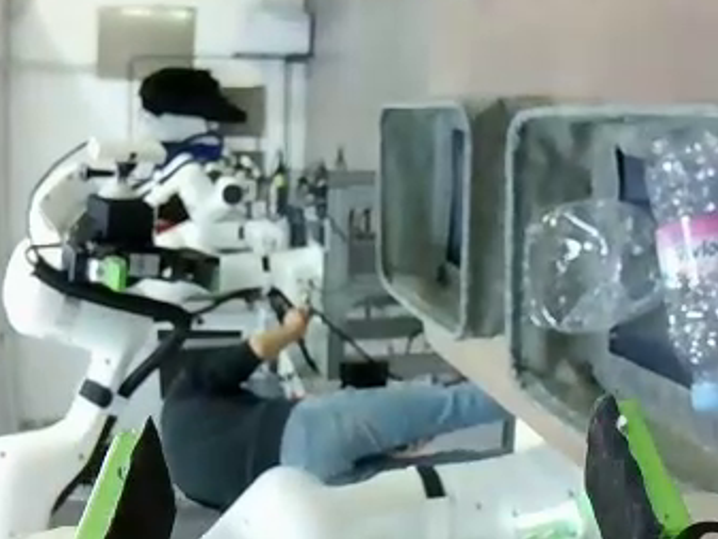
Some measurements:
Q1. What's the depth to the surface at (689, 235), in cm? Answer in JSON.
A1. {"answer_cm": 43.0}

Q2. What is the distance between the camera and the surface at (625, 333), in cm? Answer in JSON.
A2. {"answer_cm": 57.6}

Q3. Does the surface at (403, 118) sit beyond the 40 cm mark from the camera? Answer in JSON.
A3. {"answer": true}

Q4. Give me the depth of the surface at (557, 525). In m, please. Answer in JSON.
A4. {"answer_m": 0.897}

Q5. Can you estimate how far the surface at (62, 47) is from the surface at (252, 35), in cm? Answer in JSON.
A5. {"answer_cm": 145.7}

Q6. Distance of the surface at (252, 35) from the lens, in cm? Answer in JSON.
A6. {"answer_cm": 568.2}

